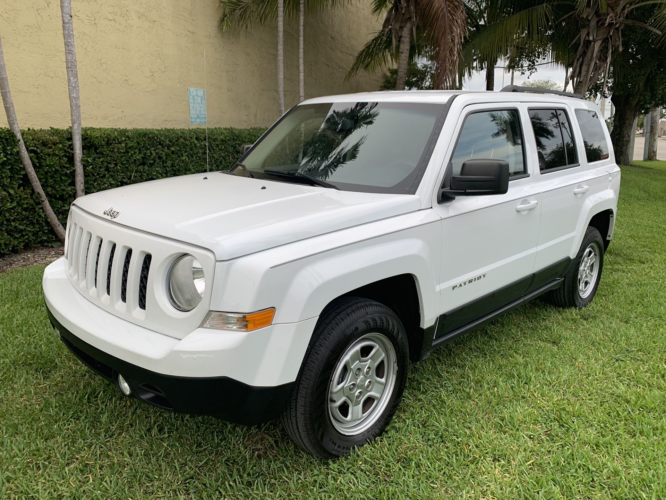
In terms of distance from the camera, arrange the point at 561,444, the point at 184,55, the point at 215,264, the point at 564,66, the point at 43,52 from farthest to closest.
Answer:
the point at 564,66 → the point at 184,55 → the point at 43,52 → the point at 561,444 → the point at 215,264

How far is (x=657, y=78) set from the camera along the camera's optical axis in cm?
1550

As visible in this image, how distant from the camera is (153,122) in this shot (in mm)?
9133

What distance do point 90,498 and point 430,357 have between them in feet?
8.00

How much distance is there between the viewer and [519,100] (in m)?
3.90

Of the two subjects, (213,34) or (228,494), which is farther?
(213,34)

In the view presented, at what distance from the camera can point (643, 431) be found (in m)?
3.04

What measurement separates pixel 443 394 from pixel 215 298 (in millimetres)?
1841

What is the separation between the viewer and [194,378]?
2197 mm

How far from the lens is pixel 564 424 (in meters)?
3.10

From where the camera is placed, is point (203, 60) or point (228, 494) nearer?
point (228, 494)

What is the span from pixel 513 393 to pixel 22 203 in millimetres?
5738

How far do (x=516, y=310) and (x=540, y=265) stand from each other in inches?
41.0

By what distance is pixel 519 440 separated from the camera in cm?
294

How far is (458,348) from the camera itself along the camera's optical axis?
4.10 m

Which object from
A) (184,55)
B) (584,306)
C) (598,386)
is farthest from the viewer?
(184,55)

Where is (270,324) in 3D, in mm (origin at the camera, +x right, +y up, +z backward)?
(-269, -319, -2242)

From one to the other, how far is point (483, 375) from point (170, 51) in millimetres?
8126

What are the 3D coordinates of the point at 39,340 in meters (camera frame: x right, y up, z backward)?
(-2.22, -0.68, -3.94)

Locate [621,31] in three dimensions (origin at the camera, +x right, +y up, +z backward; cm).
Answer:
(727, 549, -1309)

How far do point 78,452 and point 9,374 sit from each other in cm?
109

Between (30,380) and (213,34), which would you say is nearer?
(30,380)

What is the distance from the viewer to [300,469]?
2.73m
